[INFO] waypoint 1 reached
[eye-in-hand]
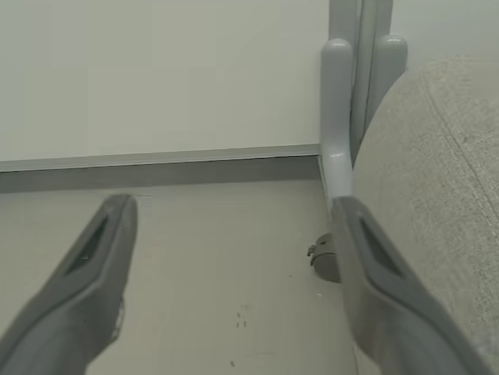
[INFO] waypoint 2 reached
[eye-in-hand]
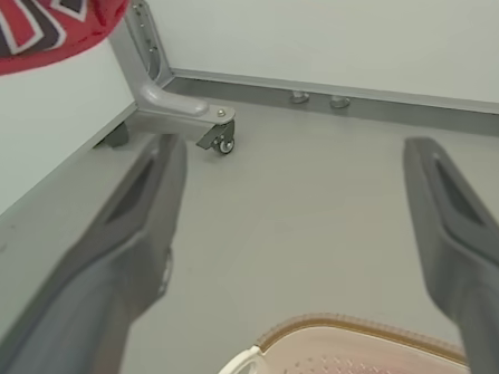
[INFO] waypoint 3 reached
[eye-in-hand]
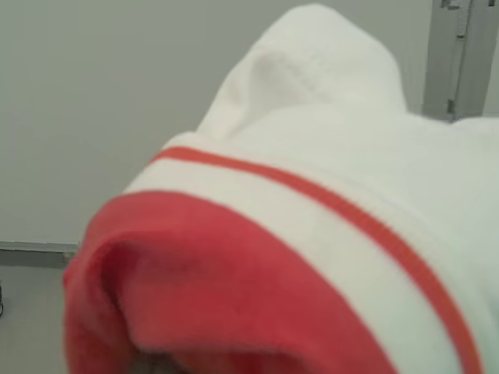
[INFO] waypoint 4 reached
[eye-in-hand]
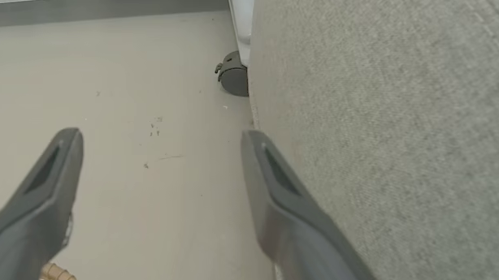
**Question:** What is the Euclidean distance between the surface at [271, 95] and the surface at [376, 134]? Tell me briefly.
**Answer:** Roughly 13.9 centimetres.

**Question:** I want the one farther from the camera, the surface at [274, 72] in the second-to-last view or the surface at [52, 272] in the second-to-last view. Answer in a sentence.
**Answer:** The surface at [52, 272] in the second-to-last view is farther.

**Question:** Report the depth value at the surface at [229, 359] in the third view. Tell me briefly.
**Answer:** Roughly 6.8 centimetres.

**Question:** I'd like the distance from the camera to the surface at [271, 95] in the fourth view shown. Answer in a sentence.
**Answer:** The surface at [271, 95] in the fourth view shown sits about 29.7 centimetres away.

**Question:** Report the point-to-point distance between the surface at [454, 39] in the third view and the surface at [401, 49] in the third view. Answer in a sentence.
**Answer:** My estimate is 6.7 centimetres.

